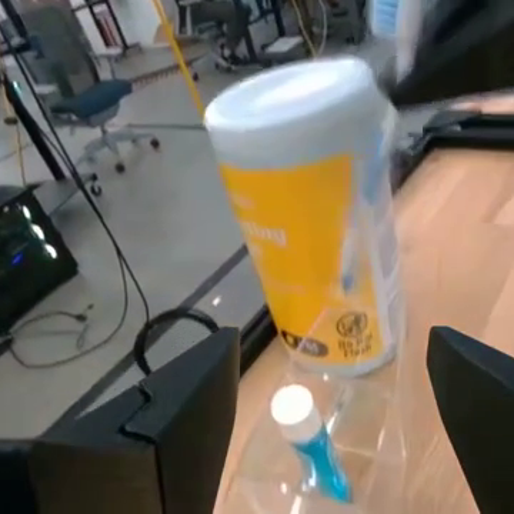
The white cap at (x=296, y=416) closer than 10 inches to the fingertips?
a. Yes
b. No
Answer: a.
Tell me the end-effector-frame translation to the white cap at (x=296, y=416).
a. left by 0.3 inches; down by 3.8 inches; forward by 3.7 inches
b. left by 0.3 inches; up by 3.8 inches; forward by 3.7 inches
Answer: a.
